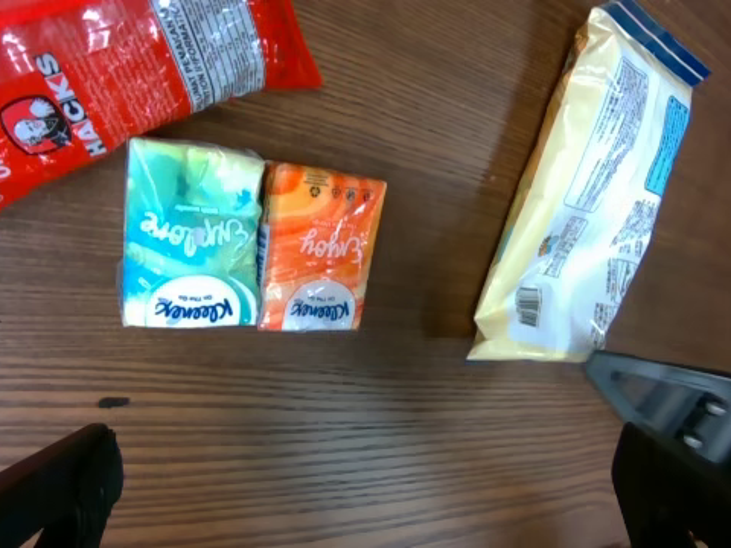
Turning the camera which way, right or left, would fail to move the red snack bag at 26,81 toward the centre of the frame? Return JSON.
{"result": "right"}
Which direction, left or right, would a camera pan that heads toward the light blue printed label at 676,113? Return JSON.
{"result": "right"}
